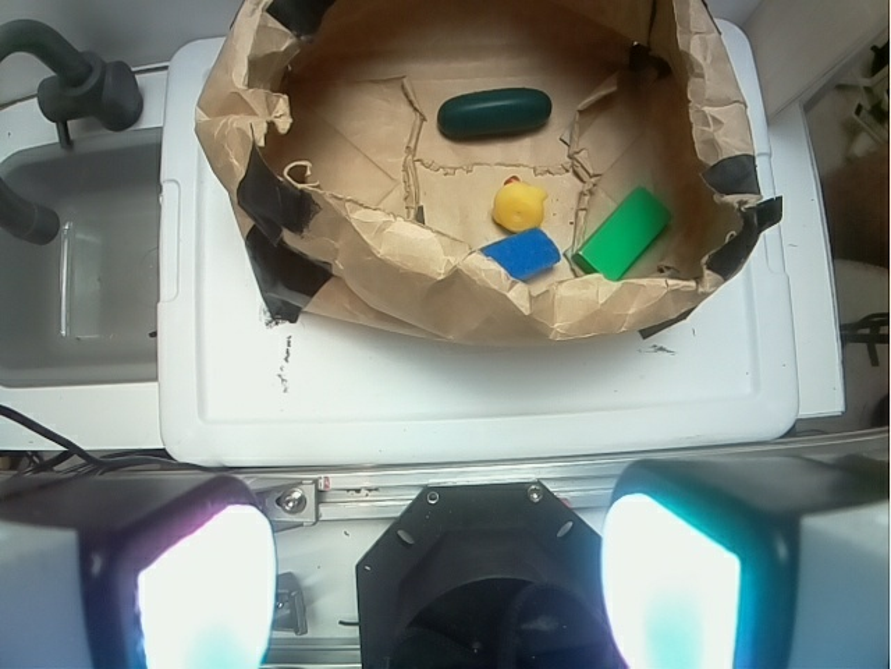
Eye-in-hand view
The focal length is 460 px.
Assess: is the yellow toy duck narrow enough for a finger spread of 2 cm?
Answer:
Nope
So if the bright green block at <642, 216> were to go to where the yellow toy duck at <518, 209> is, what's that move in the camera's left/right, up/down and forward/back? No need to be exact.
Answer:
8 cm left; 0 cm up; 0 cm forward
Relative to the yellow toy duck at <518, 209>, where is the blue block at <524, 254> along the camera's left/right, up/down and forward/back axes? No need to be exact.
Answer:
0 cm right; 3 cm down; 0 cm back
